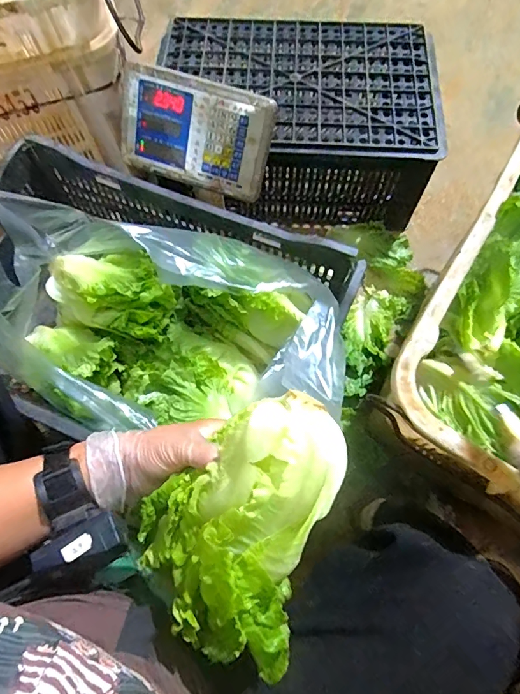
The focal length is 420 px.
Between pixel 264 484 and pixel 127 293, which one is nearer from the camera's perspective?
pixel 264 484

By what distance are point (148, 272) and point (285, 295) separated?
0.222 metres

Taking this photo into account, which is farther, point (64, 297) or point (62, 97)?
point (62, 97)

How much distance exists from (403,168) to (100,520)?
0.817 meters

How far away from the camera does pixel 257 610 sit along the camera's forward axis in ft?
0.980

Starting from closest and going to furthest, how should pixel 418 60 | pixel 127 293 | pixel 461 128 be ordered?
1. pixel 127 293
2. pixel 418 60
3. pixel 461 128

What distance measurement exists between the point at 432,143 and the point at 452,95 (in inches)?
20.13

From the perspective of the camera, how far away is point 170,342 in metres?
0.700

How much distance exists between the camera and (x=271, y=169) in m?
0.858

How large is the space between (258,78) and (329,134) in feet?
0.735

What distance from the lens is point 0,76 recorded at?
71.9 centimetres

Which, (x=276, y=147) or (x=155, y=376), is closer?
(x=155, y=376)

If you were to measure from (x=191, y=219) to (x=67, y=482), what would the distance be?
486mm

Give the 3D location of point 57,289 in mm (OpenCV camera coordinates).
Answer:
(-340, -97, 708)

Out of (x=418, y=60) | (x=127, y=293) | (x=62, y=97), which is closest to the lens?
(x=127, y=293)

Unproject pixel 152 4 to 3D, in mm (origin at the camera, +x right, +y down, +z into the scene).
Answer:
(-322, -1027, 1268)

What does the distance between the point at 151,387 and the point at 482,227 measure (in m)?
0.522

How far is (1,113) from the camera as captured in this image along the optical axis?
0.779m

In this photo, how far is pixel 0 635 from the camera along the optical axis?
8.52 inches

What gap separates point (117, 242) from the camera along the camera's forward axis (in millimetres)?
633

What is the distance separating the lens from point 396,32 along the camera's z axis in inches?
36.35

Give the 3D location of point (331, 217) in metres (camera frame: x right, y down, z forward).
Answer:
(0.170, -0.305, 0.999)

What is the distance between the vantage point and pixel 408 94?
86.0 cm
